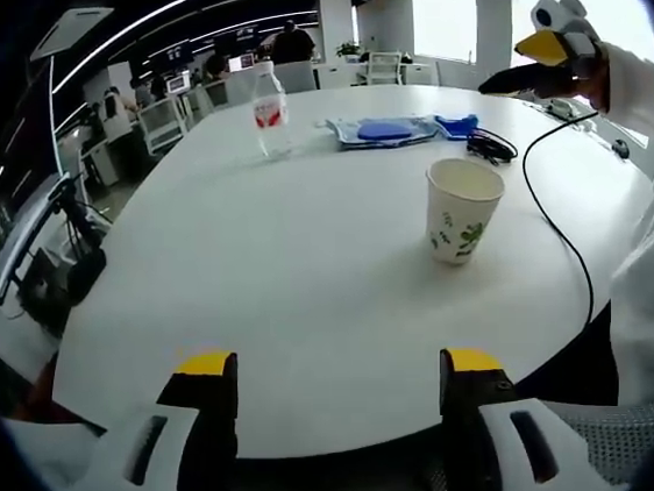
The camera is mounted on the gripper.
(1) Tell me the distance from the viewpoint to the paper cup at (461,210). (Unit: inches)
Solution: approximately 6.5 inches
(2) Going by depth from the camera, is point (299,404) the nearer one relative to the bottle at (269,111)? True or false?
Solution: true
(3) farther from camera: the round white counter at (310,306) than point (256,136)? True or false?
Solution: false
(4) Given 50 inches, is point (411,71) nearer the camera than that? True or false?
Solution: false
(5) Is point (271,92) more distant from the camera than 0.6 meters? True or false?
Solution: false
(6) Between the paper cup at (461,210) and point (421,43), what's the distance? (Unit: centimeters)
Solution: approximately 456.8 centimeters
